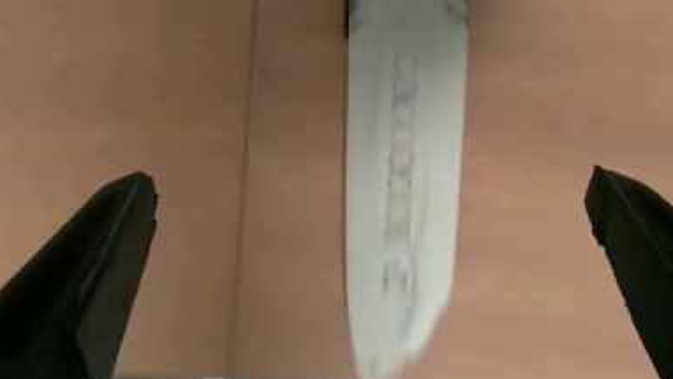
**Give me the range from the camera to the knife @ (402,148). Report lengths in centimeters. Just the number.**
21.1

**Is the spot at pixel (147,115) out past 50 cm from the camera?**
no

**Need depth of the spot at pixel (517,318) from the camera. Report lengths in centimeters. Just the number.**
22.6

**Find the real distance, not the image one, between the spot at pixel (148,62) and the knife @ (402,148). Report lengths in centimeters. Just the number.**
10.0

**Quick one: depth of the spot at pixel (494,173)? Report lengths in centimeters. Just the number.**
22.3

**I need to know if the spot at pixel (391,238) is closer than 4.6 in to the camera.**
no

